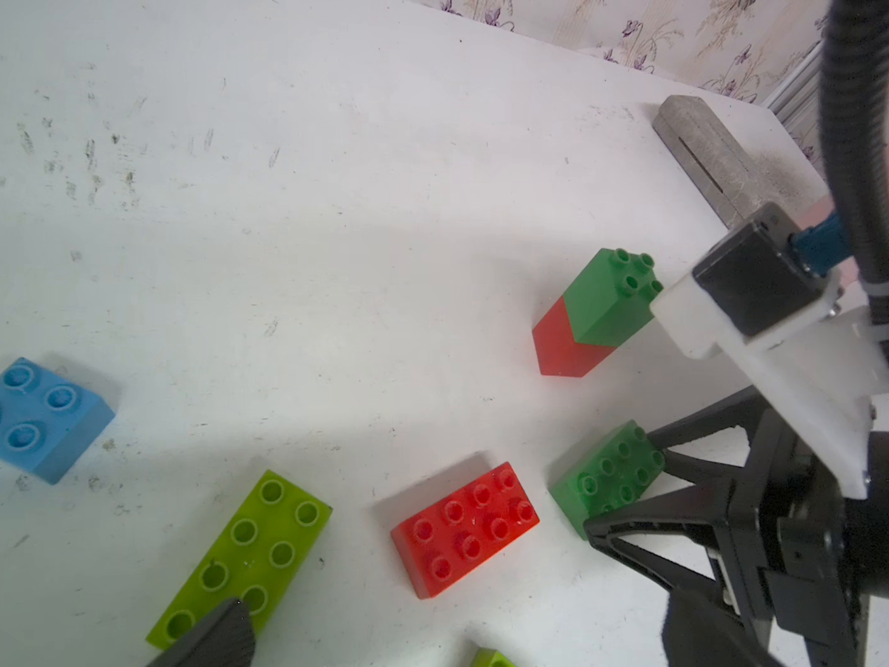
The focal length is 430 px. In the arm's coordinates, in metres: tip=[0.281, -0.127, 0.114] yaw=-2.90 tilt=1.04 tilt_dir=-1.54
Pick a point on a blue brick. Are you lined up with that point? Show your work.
Blue brick: pixel (33, 419)
Spot straight below the gripper: (381, 630)
Offset right in the picture: about -0.136 m
Offset up in the picture: about 0.061 m
Picture right, in the arm's axes = (cos(yaw), sin(yaw)) = (cos(-2.90), sin(-2.90)) = (-0.971, -0.239)
Picture up, in the arm's axes = (-sin(yaw), cos(yaw)) = (0.239, -0.971)
Move = offset right * picture right + offset up * picture up = -0.136 * (-0.971, -0.239) + 0.061 * (0.239, -0.971) = (0.147, -0.027) m
Goal = tip + move = (0.281, -0.127) + (0.147, -0.027) = (0.428, -0.154) m
Distance to move = sqrt(0.147^2 + (-0.027)^2) = 0.149 m
Lined up (within 0.02 m)? 0.149 >= 0.02, so no
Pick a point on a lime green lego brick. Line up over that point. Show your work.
Lime green lego brick: pixel (257, 553)
Spot straight below the gripper: (381, 630)
Offset right in the picture: about -0.053 m
Offset up in the picture: about 0.022 m
Picture right, in the arm's axes = (cos(yaw), sin(yaw)) = (cos(-2.90), sin(-2.90)) = (-0.971, -0.239)
Picture up, in the arm's axes = (-sin(yaw), cos(yaw)) = (0.239, -0.971)
Move = offset right * picture right + offset up * picture up = -0.053 * (-0.971, -0.239) + 0.022 * (0.239, -0.971) = (0.057, -0.009) m
Goal = tip + move = (0.281, -0.127) + (0.057, -0.009) = (0.338, -0.136) m
Distance to move = sqrt(0.057^2 + (-0.009)^2) = 0.058 m
Lined up before the move (within 0.02 m)? 0.058 >= 0.02, so no
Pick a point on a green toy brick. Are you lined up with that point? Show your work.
Green toy brick: pixel (616, 287)
Spot straight below the gripper: (381, 630)
Offset right in the picture: about 0.091 m
Offset up in the picture: about 0.138 m
Picture right, in the arm's axes = (cos(yaw), sin(yaw)) = (cos(-2.90), sin(-2.90)) = (-0.971, -0.239)
Picture up, in the arm's axes = (-sin(yaw), cos(yaw)) = (0.239, -0.971)
Move = offset right * picture right + offset up * picture up = 0.091 * (-0.971, -0.239) + 0.138 * (0.239, -0.971) = (-0.055, -0.156) m
Goal = tip + move = (0.281, -0.127) + (-0.055, -0.156) = (0.226, -0.283) m
Distance to move = sqrt((-0.055)^2 + (-0.156)^2) = 0.165 m
Lined up (within 0.02 m)? 0.165 >= 0.02, so no
